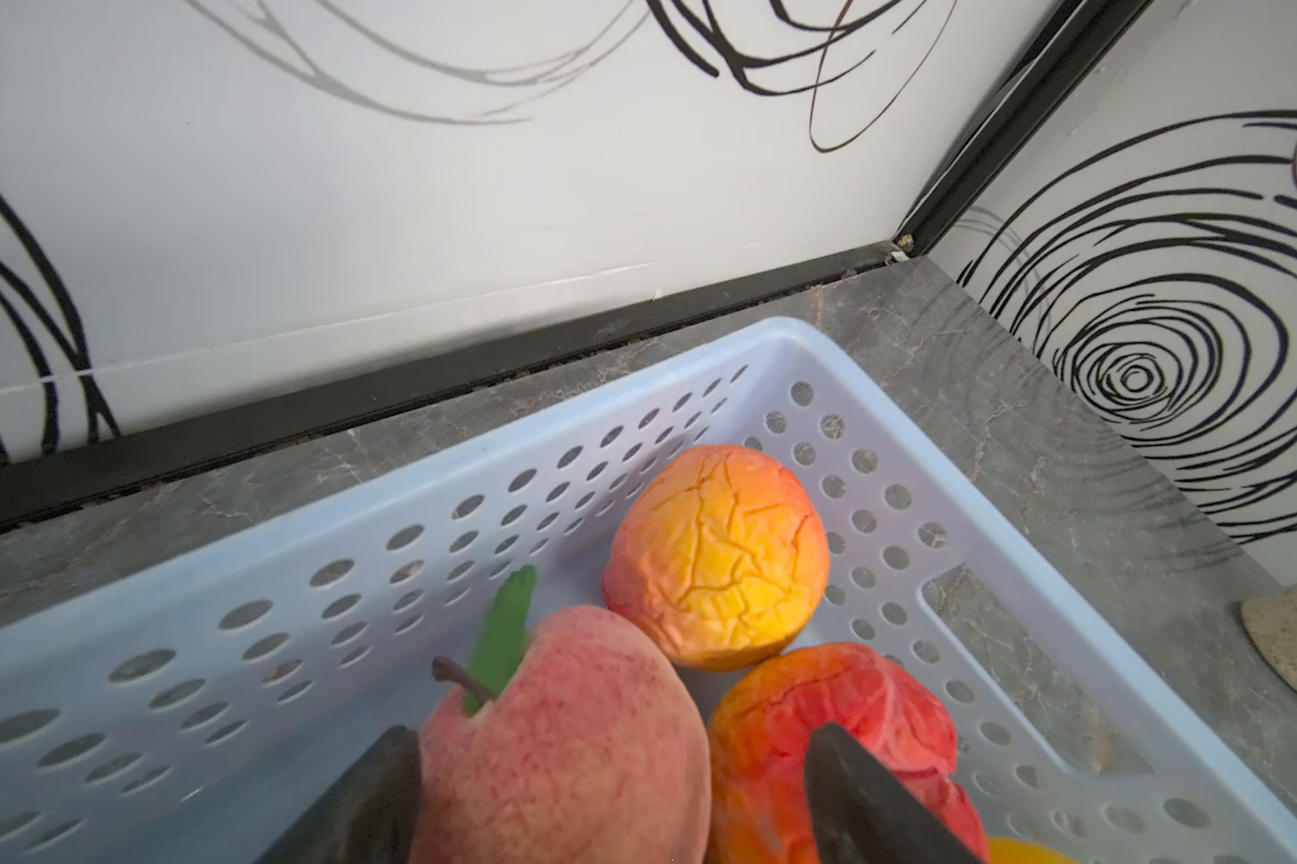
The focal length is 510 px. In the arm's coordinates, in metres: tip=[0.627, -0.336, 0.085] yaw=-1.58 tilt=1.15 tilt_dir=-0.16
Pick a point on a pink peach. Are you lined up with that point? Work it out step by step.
Pink peach: pixel (565, 786)
Where the gripper would land, going straight down: (594, 755)
Offset right in the picture: about -0.006 m
Offset up in the picture: about -0.005 m
Picture right, in the arm's axes = (cos(yaw), sin(yaw)) = (cos(-1.58), sin(-1.58)) = (-0.009, -1.000)
Picture up, in the arm's axes = (-sin(yaw), cos(yaw)) = (1.000, -0.009)
Move = offset right * picture right + offset up * picture up = -0.006 * (-0.009, -1.000) + (-0.005) * (1.000, -0.009) = (-0.005, 0.006) m
Target = tip + move = (0.627, -0.336) + (-0.005, 0.006) = (0.622, -0.330) m
Distance to move = sqrt((-0.005)^2 + 0.006^2) = 0.008 m
Lined up (within 0.02 m)? 0.008 < 0.02, so yes
